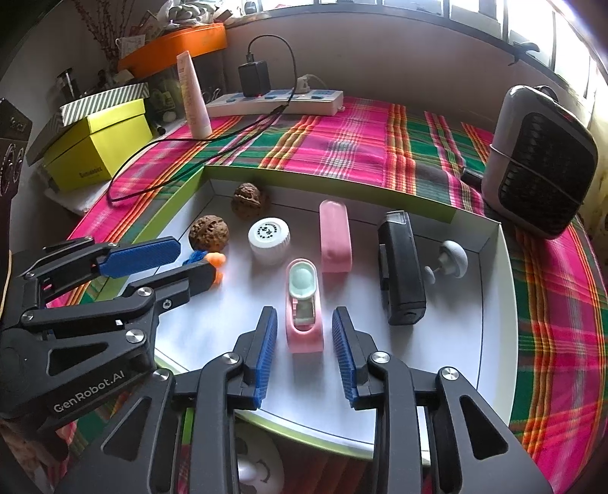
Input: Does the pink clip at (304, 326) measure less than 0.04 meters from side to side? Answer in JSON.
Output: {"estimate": true}
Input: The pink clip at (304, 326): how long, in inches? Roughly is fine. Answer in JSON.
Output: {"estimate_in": 2}
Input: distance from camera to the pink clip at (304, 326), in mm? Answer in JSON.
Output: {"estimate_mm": 109}
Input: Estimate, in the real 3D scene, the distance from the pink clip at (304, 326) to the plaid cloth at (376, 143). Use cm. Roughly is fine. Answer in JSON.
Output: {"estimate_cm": 24}
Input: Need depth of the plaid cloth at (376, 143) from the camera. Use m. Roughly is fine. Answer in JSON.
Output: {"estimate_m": 0.25}
